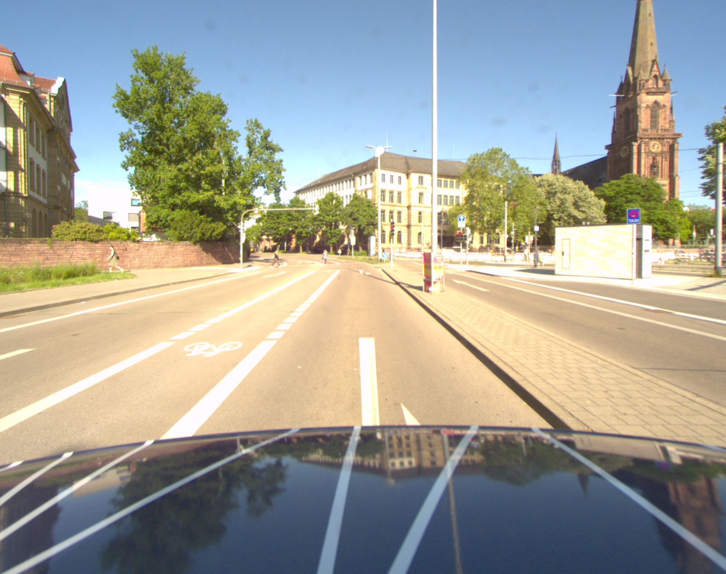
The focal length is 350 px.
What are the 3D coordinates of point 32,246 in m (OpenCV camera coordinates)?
(-20.55, -2.53, 21.04)

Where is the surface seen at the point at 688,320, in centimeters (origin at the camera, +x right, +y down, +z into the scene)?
(787, 77, 861)

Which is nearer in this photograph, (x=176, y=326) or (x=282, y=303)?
(x=176, y=326)

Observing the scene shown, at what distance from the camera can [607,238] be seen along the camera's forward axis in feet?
58.9

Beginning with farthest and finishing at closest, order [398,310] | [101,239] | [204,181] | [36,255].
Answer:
[204,181] > [101,239] > [36,255] > [398,310]

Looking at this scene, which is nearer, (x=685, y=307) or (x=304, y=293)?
(x=685, y=307)

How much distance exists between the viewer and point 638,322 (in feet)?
27.3

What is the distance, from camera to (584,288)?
14506mm

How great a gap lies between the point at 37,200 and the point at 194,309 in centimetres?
3511

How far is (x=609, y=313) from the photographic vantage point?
942 cm

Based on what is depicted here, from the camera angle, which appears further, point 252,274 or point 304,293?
point 252,274

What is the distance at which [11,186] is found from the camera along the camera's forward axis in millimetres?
28355

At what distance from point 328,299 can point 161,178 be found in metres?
32.1

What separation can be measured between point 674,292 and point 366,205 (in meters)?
56.5

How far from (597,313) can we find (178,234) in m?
30.3

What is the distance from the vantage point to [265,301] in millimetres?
11864

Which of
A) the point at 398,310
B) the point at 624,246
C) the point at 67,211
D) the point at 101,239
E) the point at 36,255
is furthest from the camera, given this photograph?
the point at 67,211

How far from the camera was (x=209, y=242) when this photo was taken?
107ft

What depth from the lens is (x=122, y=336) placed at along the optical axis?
7.29 meters

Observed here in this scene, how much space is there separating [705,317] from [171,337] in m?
12.6

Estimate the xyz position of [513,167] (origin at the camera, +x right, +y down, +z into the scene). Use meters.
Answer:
(27.76, -22.15, 62.25)

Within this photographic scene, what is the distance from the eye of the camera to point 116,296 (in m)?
13.3

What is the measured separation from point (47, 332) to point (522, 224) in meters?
64.4
